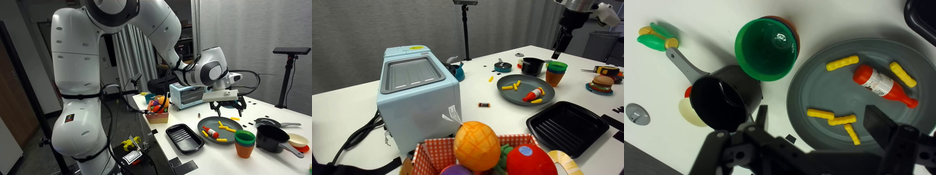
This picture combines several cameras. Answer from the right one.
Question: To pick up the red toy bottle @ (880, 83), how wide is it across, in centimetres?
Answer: Best guess: 3.2 cm.

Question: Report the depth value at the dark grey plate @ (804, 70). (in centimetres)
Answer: I'd estimate 31.1 cm.

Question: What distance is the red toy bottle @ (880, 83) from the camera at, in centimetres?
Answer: 28.0 cm from the camera.

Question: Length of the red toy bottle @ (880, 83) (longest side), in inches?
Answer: 4.3 in or so.

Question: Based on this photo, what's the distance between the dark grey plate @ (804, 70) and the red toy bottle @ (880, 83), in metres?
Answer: Close to 0.121 m.

